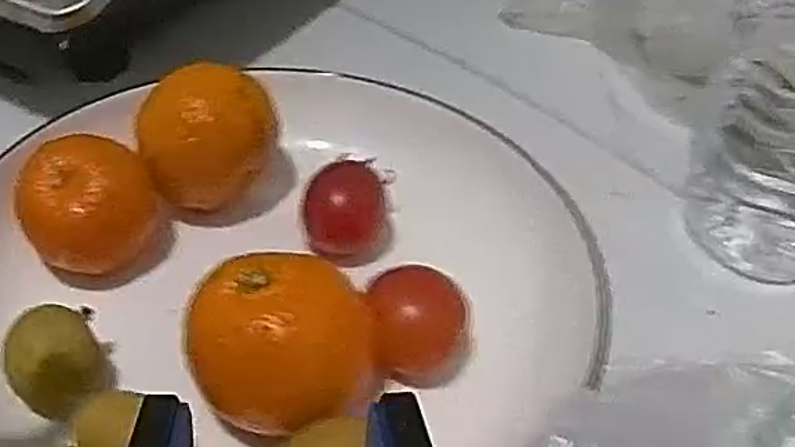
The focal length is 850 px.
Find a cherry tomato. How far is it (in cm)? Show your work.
Pixel: (414, 304)
Edges: (409, 265), (430, 378)
Span in the image = sqrt((430 - 409)^2 + (378 - 265)^2) = 115 px
Real span: about 2.8 cm
Distance = focal length * real span / span in the image = 850 * 2.8 / 115 = 20.7 cm
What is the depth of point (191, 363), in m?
0.19
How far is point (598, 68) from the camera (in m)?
0.35
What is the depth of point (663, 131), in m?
0.32
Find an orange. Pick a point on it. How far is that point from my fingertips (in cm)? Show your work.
Where the fingertips would meet: pixel (283, 427), depth: about 12.9 cm
Orange: pixel (276, 335), depth: about 17.8 cm
Ahead = object depth - fingertip depth = 17.8 - 12.9 = 4.9 cm
Right of the fingertips: about -0.1 cm
Down from the fingertips: about -0.6 cm
Total distance = sqrt(ahead^2 + right^2 + down^2) = sqrt(4.9^2 + (-0.1)^2 + (-0.6)^2) = 4.9 cm
